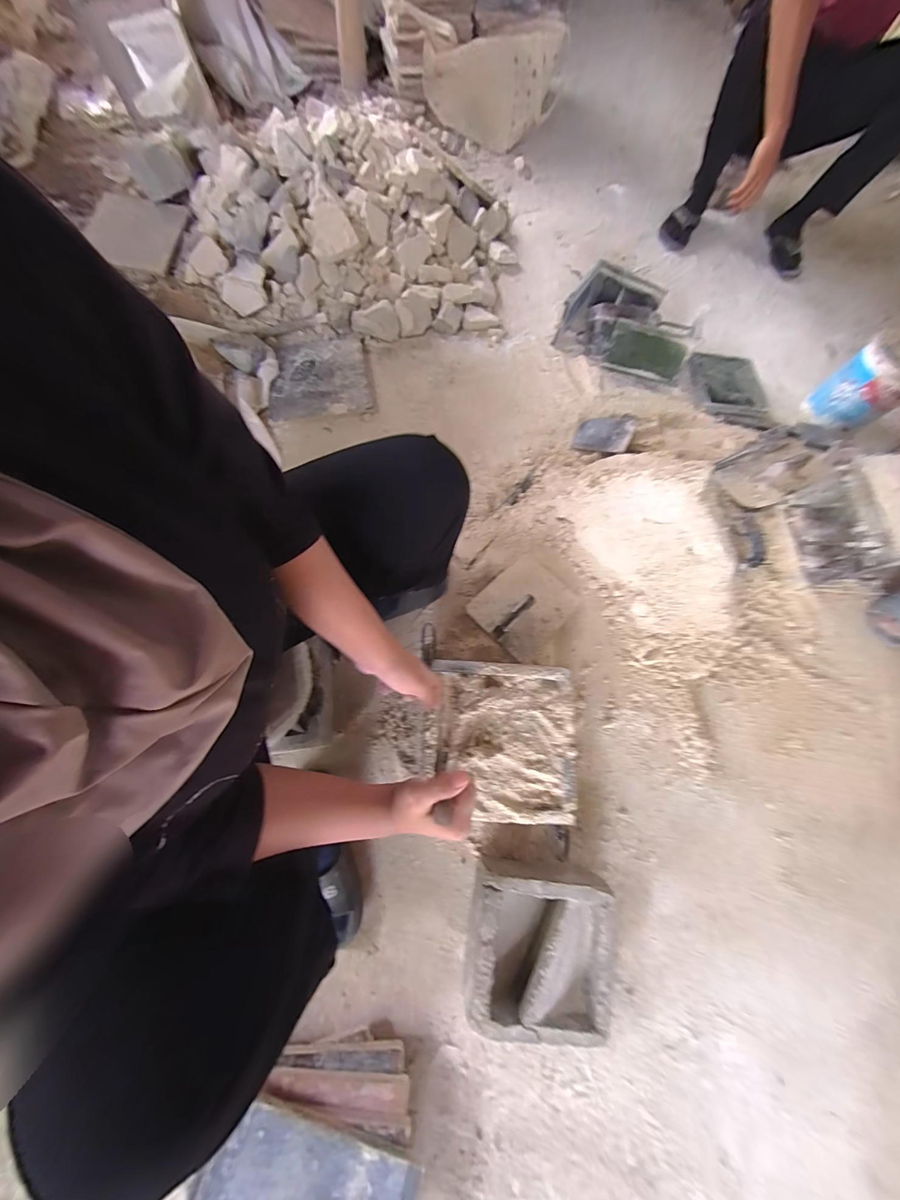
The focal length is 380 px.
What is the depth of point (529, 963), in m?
0.549
